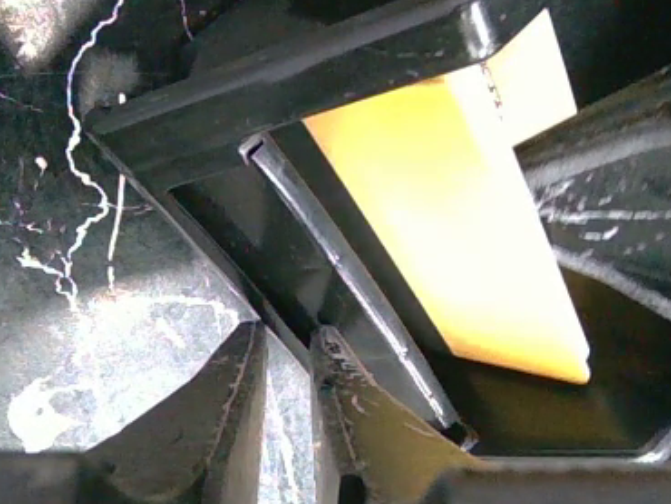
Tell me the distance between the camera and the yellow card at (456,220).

0.129 m

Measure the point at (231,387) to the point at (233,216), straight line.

0.034 m

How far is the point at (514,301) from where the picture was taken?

0.142 m

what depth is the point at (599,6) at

0.204 m

